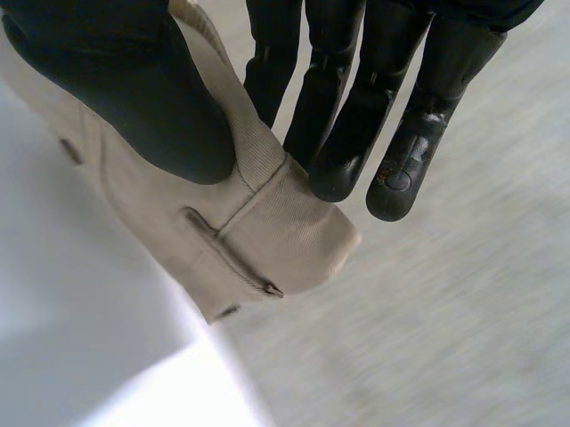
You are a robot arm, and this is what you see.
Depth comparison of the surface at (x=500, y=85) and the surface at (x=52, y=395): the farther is the surface at (x=500, y=85).
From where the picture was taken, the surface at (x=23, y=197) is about 37.1 cm away.
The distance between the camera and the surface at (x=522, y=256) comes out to 52.8 cm.
